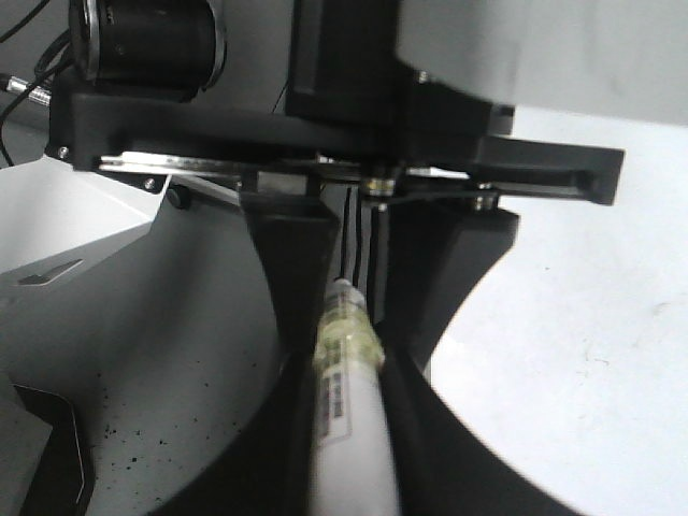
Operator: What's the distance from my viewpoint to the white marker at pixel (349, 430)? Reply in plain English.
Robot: Looking through the camera, the white marker at pixel (349, 430) is about 84 millimetres away.
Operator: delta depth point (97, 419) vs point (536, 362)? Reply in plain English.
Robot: The depth offset of point (97, 419) relative to point (536, 362) is 704 millimetres.
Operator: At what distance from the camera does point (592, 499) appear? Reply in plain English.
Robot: Point (592, 499) sits 295 millimetres from the camera.
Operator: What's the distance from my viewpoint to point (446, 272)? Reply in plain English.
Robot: Measured from the camera, point (446, 272) is 153 millimetres away.
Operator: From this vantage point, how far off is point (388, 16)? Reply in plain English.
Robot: Point (388, 16) is at a depth of 126 millimetres.
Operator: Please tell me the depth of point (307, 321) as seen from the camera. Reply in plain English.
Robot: The camera is separated from point (307, 321) by 145 millimetres.
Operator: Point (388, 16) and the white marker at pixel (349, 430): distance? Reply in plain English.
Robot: The straight-line distance between point (388, 16) and the white marker at pixel (349, 430) is 94 millimetres.
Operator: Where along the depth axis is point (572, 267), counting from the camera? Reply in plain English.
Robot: Point (572, 267) lies at roughly 384 millimetres from the camera.
